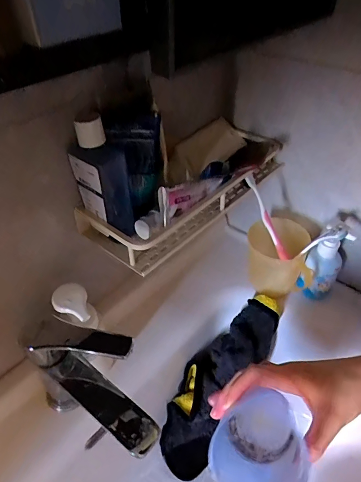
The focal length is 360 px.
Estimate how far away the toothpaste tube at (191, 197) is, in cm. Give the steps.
Endpoints: (162, 221), (222, 177)
True span ~ 8.8 cm
Span in the image = sqrt((222 - 162)**2 + (221 - 177)**2) = 74 px
Distance from the camera = focal length * true span / span in the image = 360 * 8.8 / 74 = 42.8 cm
